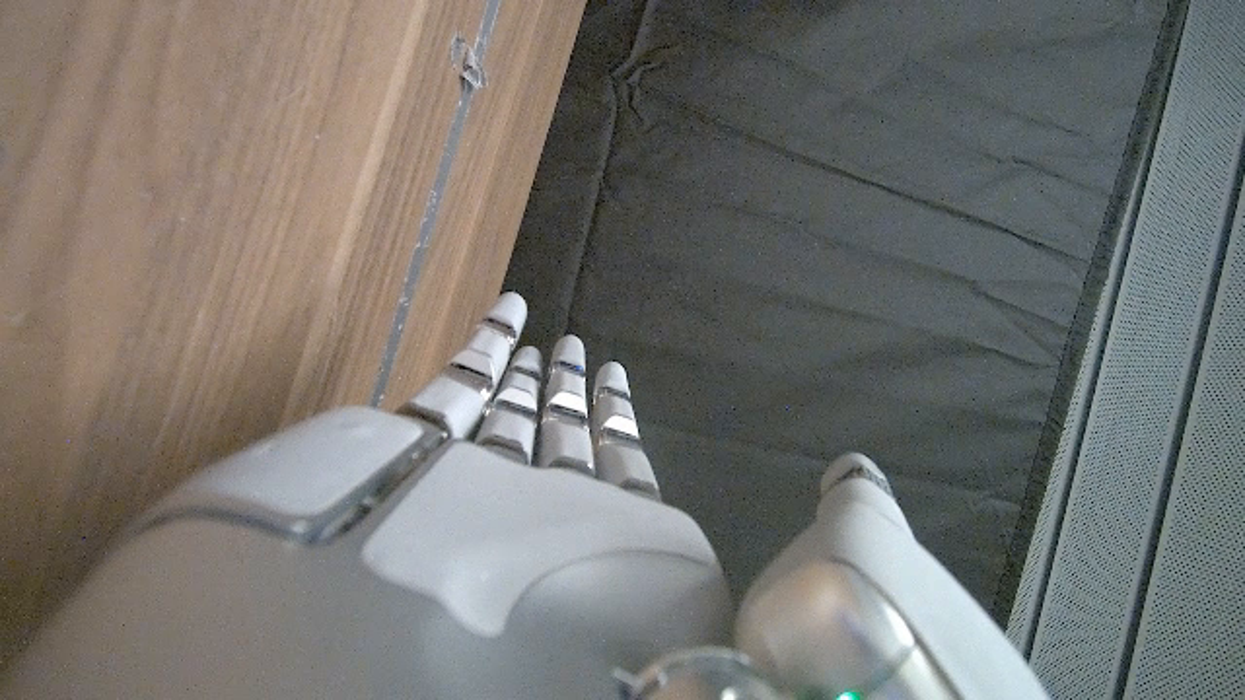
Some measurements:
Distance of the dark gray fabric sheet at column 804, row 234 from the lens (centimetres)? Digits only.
60.9
